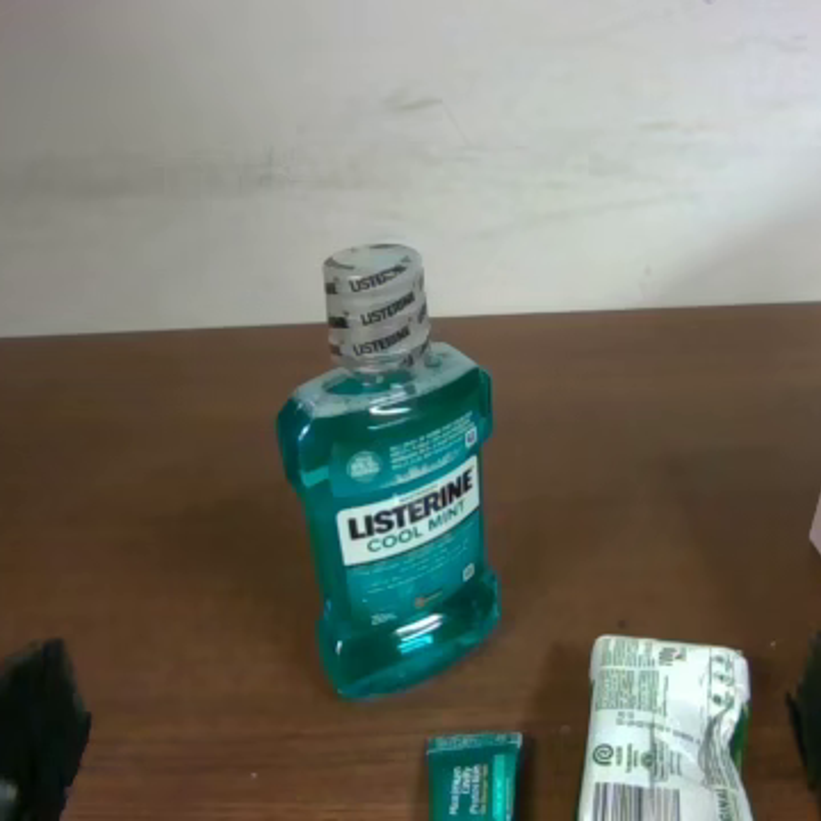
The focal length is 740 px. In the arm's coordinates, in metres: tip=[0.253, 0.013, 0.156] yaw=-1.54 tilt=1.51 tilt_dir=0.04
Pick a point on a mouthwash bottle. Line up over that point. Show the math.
Mouthwash bottle: pixel (384, 425)
Where the gripper would land: below the image
Offset right in the image ≈ -0.022 m
Offset up in the image ≈ 0.139 m
Image right, in the arm's axes = (cos(yaw), sin(yaw)) = (cos(-1.54), sin(-1.54)) = (0.031, -1.000)
Image up, in the arm's axes = (-sin(yaw), cos(yaw)) = (1.000, 0.031)
Move = offset right · image right + offset up · image up = -0.022 · (0.031, -1.000) + 0.139 · (1.000, 0.031) = (0.138, 0.026) m
New position = tip + move = (0.253, 0.013) + (0.138, 0.026) = (0.391, 0.039) m
Distance to move = √(0.138² + 0.026²) = 0.140 m
Lined up before moving (within 0.02 m)? 0.140 ≥ 0.02, so no
